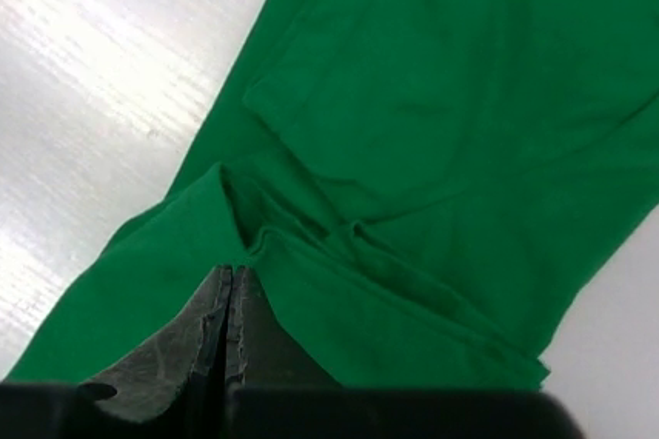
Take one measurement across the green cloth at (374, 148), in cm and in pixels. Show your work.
Real span ≈ 18.2 cm
Edge pixels: (238, 61), (582, 283)
Apparent span = sqrt((582 - 238)^2 + (283 - 61)^2) = 409 px
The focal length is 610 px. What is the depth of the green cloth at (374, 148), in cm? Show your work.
Depth = focal length * real span / apparent span = 610 * 18.2 / 409 = 27.1 cm
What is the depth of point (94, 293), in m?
0.257
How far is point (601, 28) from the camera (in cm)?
26.4
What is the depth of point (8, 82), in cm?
27.5
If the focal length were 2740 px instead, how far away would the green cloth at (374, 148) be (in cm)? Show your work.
Depth = focal length * real span / apparent span = 2740 * 18.2 / 409 = 121.9 cm
